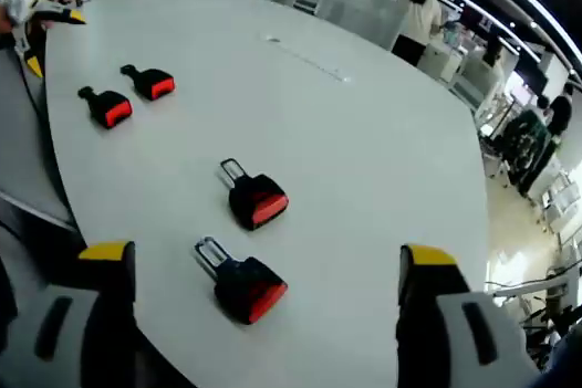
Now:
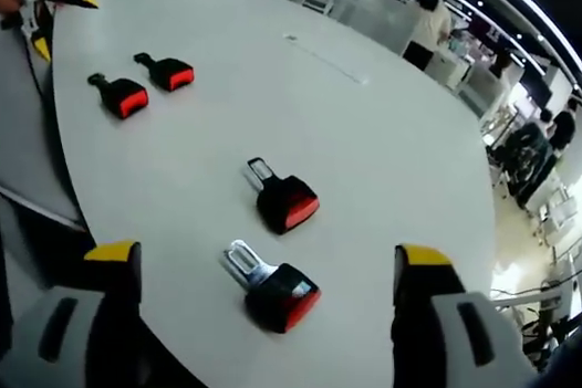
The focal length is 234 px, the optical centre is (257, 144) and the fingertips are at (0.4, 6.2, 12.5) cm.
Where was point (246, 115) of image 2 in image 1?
[220, 119]
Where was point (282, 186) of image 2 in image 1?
[252, 184]
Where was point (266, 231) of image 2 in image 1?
[237, 227]
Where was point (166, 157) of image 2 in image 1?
[148, 165]
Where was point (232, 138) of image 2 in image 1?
[210, 142]
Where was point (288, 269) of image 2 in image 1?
[254, 262]
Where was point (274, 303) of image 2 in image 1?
[241, 295]
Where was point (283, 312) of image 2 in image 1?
[250, 304]
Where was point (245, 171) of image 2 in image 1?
[219, 172]
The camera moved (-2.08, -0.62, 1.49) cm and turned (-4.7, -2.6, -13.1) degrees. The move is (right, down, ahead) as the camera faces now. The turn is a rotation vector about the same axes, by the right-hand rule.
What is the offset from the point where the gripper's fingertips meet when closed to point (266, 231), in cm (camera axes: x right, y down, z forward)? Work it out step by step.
Match in image 1: (237, 227)
Lens distortion: too large to triangulate
Estimated depth ~ 21.8 cm
Right of the camera ~ 0.8 cm
Down from the camera ~ 8.6 cm
From the fingertips = (right, down, depth) - fingertips = (0.8, 8.6, 21.8) - (0.4, 6.2, 12.5) = (0.4, 2.4, 9.3) cm
Between the fingers? no
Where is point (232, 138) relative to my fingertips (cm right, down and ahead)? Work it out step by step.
Match in image 1: (210, 142)
Lens distortion: too large to triangulate
Estimated depth ~ 29.6 cm
Right of the camera = (x - centre x) * depth / focal length = (232 - 257) * 29.6 / 234 = -3.2 cm
Down from the camera = (y - centre y) * depth / focal length = (138 - 144) * 29.6 / 234 = -0.8 cm
From the fingertips = (right, down, depth) - fingertips = (-3.2, -0.8, 29.6) - (0.4, 6.2, 12.5) = (-3.6, -7.0, 17.1) cm
Between the fingers? no
